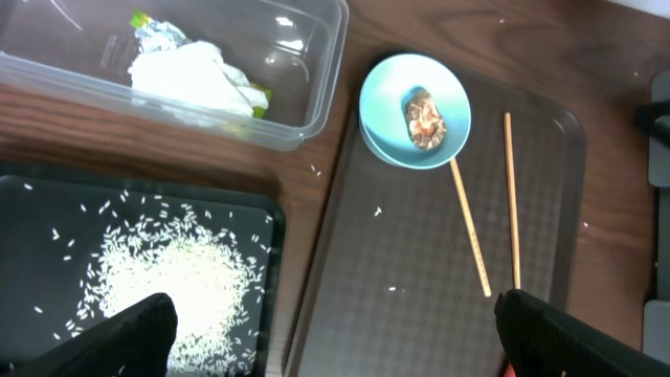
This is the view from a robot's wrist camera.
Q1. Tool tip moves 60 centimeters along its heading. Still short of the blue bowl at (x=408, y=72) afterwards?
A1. No

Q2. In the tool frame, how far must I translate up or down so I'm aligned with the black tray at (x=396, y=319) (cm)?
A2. Down 20.9 centimeters

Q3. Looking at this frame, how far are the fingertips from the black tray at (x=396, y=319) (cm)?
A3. 29.0 centimeters

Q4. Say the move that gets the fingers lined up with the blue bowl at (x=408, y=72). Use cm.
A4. Right 7.9 centimeters and up 2.2 centimeters

